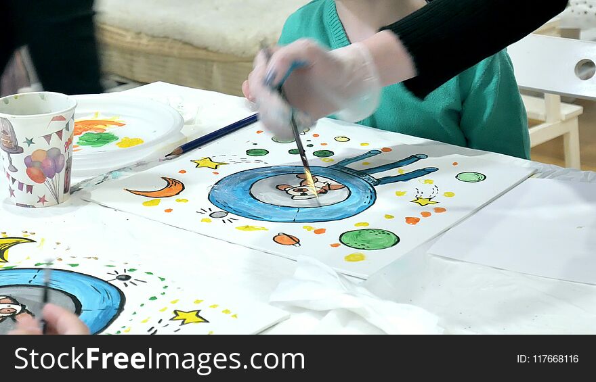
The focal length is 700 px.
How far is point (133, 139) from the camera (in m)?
0.98
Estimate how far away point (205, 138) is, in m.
0.96
